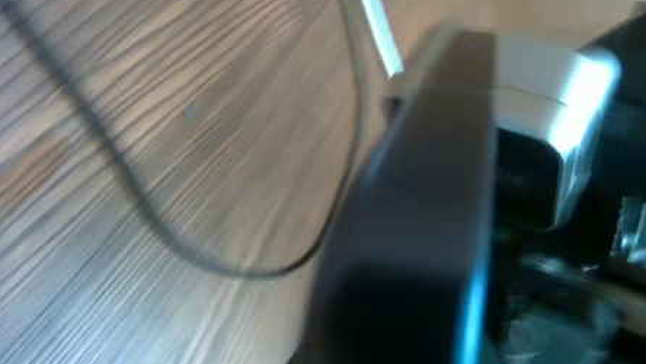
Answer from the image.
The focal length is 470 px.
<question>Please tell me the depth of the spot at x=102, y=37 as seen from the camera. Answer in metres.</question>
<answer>0.261 metres.</answer>
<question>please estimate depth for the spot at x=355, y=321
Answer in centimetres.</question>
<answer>4.2 centimetres.</answer>
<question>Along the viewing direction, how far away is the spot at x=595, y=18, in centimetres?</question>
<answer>77.2 centimetres.</answer>
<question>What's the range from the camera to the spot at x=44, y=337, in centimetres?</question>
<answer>24.9 centimetres.</answer>
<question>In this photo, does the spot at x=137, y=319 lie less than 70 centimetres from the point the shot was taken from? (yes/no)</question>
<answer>Yes.</answer>
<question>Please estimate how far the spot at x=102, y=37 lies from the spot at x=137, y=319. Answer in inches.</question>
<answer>6.3 inches.</answer>
